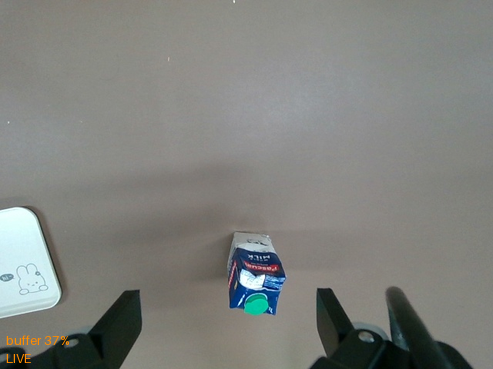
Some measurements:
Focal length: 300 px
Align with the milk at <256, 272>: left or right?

Right

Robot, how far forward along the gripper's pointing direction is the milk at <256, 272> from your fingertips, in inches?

9.9in

